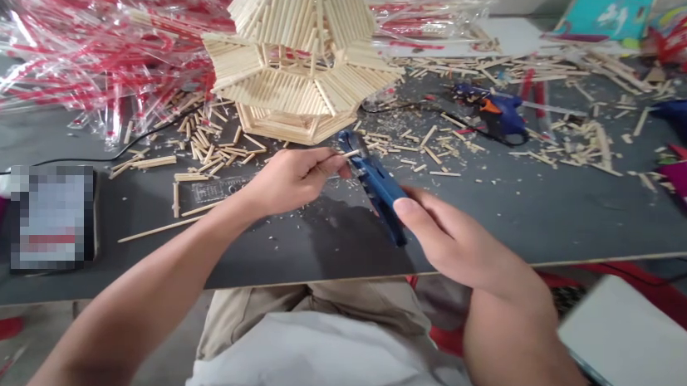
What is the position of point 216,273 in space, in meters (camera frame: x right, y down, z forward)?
(-0.145, 0.121, 0.283)

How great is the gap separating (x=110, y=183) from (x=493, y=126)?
0.567 meters

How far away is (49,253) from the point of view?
24.6 centimetres

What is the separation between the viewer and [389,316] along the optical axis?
1.281 feet

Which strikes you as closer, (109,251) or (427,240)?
(427,240)

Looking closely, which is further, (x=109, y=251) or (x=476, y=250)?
(x=109, y=251)

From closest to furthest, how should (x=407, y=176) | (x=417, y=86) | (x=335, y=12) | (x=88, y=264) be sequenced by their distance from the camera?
(x=335, y=12) < (x=88, y=264) < (x=407, y=176) < (x=417, y=86)

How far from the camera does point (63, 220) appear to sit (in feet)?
0.803

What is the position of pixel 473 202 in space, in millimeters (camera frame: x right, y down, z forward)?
(168, 14, 393)

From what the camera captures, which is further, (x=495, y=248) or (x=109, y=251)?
(x=109, y=251)

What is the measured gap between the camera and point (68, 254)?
0.817 ft

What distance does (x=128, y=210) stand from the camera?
0.280m

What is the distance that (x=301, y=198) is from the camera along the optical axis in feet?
0.799

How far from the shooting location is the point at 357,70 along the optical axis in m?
0.286

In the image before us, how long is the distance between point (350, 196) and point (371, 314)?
0.716 feet

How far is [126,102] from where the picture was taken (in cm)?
31.9

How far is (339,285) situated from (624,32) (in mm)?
807

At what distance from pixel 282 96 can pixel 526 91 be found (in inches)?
17.47

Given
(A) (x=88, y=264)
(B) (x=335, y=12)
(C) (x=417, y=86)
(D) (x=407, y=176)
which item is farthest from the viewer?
(C) (x=417, y=86)

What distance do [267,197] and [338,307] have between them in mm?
271

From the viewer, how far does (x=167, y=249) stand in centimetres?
22.7

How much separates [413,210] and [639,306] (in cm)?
50.3

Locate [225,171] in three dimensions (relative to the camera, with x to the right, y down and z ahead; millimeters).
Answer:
(-160, -39, 327)
